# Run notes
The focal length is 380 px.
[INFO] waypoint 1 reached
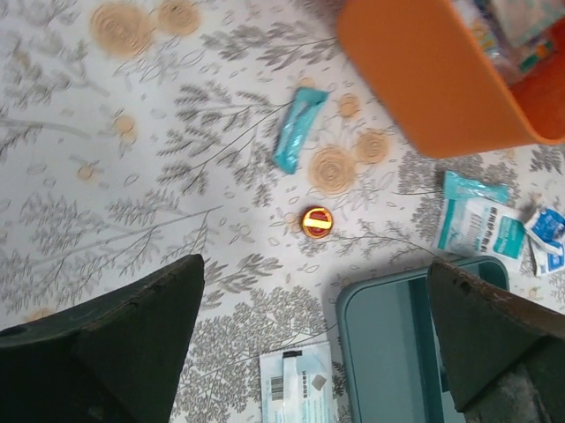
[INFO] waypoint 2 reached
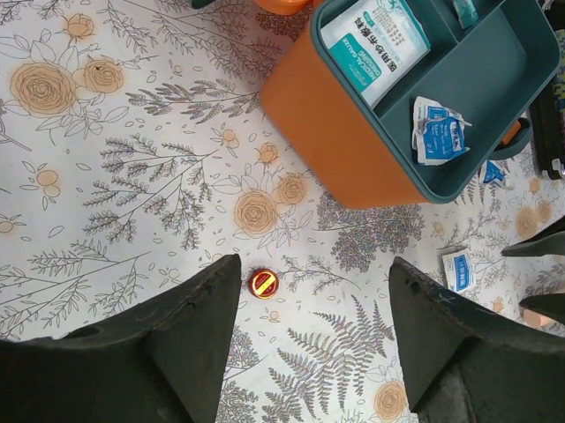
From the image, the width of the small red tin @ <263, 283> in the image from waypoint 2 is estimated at 2.6cm.
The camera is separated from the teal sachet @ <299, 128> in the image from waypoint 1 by 29.4cm.
